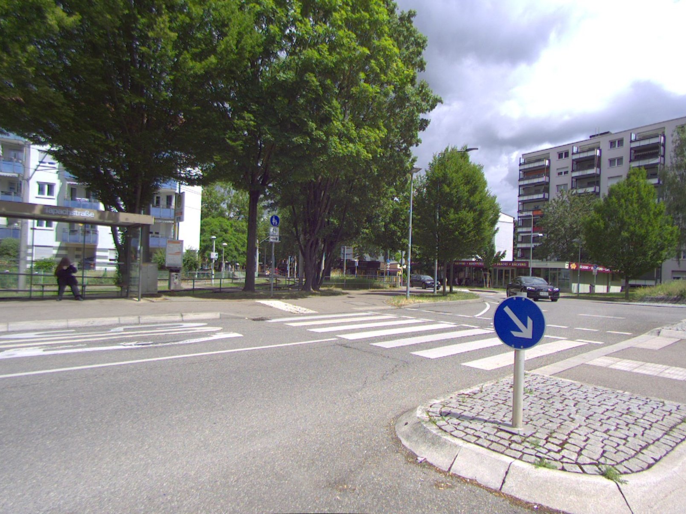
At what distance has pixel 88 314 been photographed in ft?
29.8

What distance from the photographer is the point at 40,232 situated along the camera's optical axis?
36.2 m

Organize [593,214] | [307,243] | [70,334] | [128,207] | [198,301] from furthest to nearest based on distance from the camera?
1. [593,214]
2. [307,243]
3. [128,207]
4. [198,301]
5. [70,334]

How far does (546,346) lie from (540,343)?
324 mm

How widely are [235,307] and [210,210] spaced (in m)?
44.7

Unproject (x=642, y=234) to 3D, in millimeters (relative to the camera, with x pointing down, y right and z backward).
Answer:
(-1777, 24007, -35040)

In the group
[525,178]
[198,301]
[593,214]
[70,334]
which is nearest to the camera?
[70,334]

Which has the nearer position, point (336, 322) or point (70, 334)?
point (70, 334)

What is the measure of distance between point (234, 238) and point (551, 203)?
4774 cm

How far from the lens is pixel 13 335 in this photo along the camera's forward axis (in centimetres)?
723

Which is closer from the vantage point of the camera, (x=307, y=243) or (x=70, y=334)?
(x=70, y=334)

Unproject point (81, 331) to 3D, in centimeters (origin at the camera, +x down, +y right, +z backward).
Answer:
(134, -493, -772)

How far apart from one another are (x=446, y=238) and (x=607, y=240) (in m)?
22.2

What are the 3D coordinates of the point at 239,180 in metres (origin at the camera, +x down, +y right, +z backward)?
(-3.44, -4.81, -19.44)

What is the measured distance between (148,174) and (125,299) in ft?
12.9

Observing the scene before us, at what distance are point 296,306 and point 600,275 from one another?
53.0 metres

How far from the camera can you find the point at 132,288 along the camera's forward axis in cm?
1380

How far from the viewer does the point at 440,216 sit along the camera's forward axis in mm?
23508

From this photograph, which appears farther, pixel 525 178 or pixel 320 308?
pixel 525 178

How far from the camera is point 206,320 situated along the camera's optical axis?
9.89 meters

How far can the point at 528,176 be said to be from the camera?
77.2 meters

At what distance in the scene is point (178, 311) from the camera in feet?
33.2

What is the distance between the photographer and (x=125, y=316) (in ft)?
30.5
